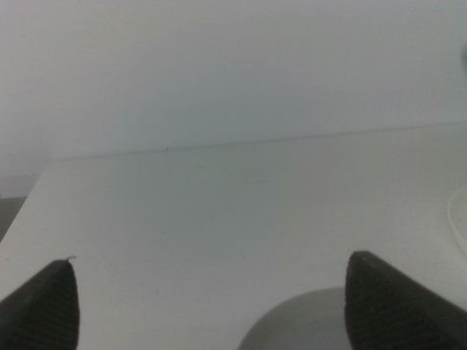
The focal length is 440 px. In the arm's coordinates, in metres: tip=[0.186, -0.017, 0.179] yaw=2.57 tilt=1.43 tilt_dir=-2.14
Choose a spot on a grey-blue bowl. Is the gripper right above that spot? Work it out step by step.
Grey-blue bowl: at (305, 326)
Where the gripper would land: below the picture
Gap right in the picture ≈ 0.071 m
Gap up in the picture ≈ 0.149 m
Picture right, in the arm's axes = (cos(yaw), sin(yaw)) = (cos(2.57), sin(2.57)) = (-0.841, 0.541)
Picture up, in the arm's axes = (-sin(yaw), cos(yaw)) = (-0.541, -0.841)
Move = gap right * picture right + gap up * picture up = 0.071 * (-0.841, 0.541) + 0.149 * (-0.541, -0.841) = (-0.140, -0.087) m
New position = tip + move = (0.186, -0.017) + (-0.140, -0.087) = (0.046, -0.104) m
Length of the move = sqrt((-0.140)^2 + (-0.087)^2) = 0.165 m
Lined up (within 0.02 m)? 0.165 >= 0.02, so no
